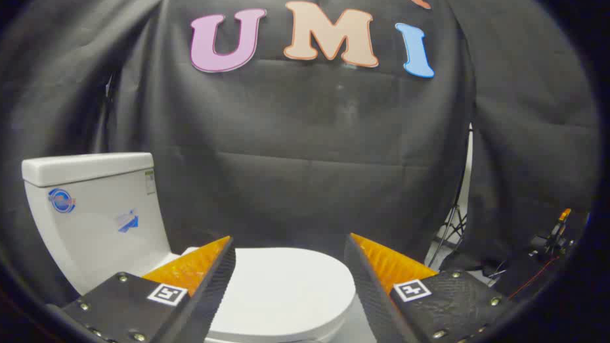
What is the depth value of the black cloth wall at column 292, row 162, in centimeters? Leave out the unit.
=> 72.5
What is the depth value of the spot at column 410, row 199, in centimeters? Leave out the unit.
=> 75.8
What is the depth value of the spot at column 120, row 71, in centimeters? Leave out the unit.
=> 51.5
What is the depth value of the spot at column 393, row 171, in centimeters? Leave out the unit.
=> 74.1
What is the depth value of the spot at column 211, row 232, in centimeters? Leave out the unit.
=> 73.5
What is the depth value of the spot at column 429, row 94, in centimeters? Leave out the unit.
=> 72.1
